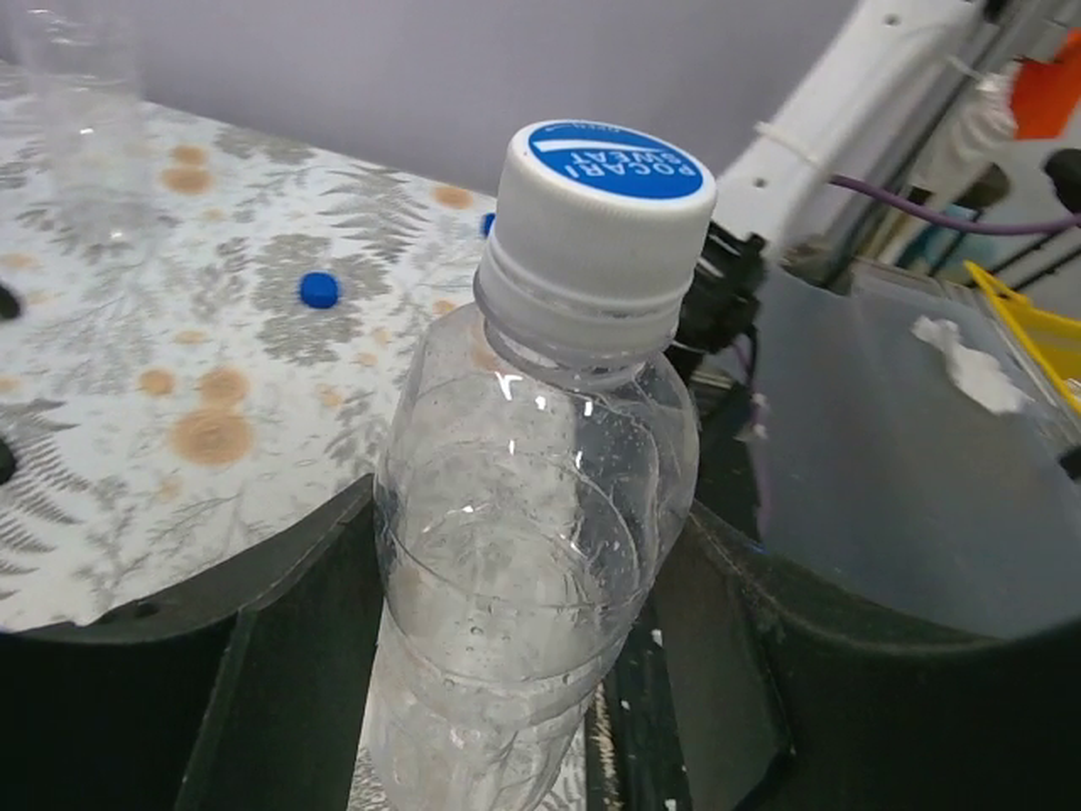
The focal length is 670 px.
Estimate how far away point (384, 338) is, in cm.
49.8
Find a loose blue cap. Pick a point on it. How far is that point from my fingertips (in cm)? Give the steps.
Where the fingertips would meet: pixel (521, 492), depth ≈ 14.9 cm
Loose blue cap: pixel (318, 291), depth ≈ 49.5 cm
Ahead = object depth - fingertip depth = 49.5 - 14.9 = 34.6 cm
Right of the fingertips ≈ -15.5 cm
Down from the fingertips ≈ -10.8 cm
Distance = sqrt(ahead^2 + right^2 + down^2) = sqrt(34.6^2 + (-15.5)^2 + (-10.8)^2) = 39.4 cm
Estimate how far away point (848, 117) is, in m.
0.40
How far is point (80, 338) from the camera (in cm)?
41.8
